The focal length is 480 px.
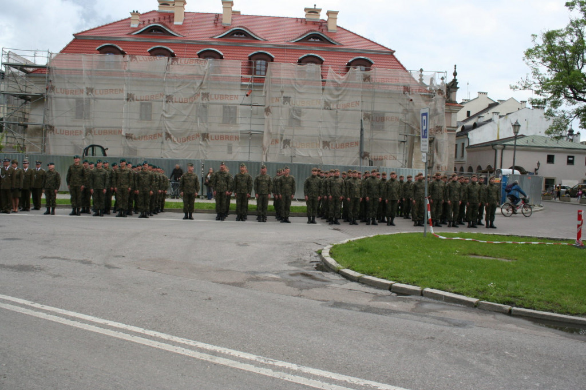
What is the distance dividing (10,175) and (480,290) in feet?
54.0

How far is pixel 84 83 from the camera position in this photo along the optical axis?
27.7 meters

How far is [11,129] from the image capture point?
98.7 feet

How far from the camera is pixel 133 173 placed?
1731cm

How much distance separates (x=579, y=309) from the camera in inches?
254

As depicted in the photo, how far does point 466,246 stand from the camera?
11.4 meters

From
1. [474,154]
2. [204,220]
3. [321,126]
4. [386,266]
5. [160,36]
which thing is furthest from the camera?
[474,154]

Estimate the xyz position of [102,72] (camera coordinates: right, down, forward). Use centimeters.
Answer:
(-1127, -725, 2816)

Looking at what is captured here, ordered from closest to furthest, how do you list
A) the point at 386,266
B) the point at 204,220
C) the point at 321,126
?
the point at 386,266
the point at 204,220
the point at 321,126

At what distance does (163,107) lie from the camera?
27.5 metres

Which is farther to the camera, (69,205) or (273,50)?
(273,50)

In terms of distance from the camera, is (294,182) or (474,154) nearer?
(294,182)

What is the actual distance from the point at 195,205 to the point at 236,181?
152 inches

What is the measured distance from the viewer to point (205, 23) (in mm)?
38875

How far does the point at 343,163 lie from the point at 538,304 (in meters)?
21.9

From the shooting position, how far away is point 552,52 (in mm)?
38500

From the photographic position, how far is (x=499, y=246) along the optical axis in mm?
11641

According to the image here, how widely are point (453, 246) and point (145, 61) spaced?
75.0ft

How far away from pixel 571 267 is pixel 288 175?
1081 cm

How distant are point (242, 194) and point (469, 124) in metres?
61.6

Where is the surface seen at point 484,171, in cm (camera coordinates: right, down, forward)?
(2241, -271, 5566)

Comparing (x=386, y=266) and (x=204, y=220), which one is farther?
(x=204, y=220)

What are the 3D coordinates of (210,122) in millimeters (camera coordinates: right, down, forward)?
(-4826, -4254, 28016)
